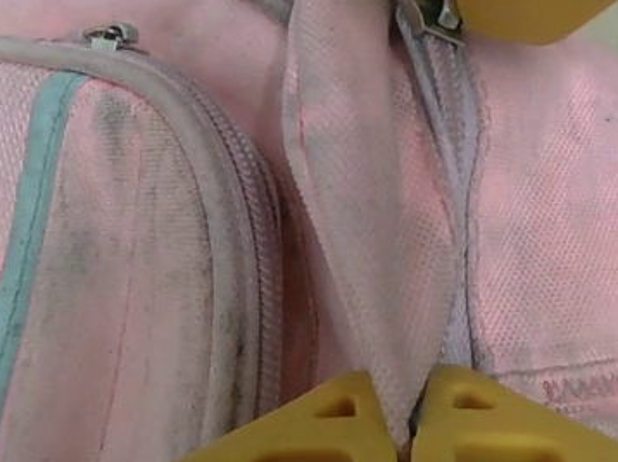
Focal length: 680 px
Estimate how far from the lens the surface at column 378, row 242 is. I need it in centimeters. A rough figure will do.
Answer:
9 centimeters.
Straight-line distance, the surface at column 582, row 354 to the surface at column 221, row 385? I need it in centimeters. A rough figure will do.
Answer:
6 centimeters.
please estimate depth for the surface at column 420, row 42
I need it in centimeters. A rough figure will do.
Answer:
11 centimeters.
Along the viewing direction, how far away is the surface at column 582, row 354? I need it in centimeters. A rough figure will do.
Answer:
10 centimeters.
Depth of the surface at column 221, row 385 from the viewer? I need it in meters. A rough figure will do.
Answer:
0.11 meters.
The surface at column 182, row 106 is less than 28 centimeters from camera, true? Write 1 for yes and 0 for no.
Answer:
1
